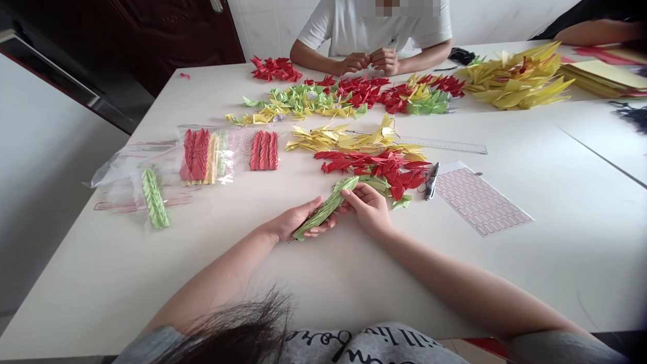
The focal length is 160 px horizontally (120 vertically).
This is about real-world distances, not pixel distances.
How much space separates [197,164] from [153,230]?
205 millimetres

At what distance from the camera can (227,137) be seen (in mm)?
409

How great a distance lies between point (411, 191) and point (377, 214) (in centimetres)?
15.7

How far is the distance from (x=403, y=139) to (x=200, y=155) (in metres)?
0.520

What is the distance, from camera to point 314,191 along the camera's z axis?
364 mm

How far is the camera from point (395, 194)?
0.362 metres

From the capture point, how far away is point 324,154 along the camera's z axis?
1.355 ft

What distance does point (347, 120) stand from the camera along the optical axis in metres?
0.537

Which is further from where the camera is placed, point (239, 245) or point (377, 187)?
point (377, 187)

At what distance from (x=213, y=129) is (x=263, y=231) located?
37.7cm

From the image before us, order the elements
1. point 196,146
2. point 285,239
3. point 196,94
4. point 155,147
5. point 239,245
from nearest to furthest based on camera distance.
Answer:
point 239,245 → point 285,239 → point 196,146 → point 155,147 → point 196,94

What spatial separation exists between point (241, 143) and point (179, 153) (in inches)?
6.06

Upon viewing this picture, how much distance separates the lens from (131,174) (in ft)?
1.073

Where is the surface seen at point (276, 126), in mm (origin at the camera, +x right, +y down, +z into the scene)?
(-142, -220, 475)

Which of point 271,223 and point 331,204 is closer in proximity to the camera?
point 271,223

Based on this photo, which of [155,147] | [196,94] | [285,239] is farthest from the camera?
[196,94]

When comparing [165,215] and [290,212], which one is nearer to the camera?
[290,212]

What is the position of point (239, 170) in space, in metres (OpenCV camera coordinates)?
(-0.212, -0.040, 0.385)

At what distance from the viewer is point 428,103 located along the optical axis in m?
0.570

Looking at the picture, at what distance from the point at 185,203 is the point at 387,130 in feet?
1.762

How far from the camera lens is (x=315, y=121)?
51.3cm

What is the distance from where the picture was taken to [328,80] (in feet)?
2.058

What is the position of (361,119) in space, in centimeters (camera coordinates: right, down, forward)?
(11.4, -25.6, 54.1)
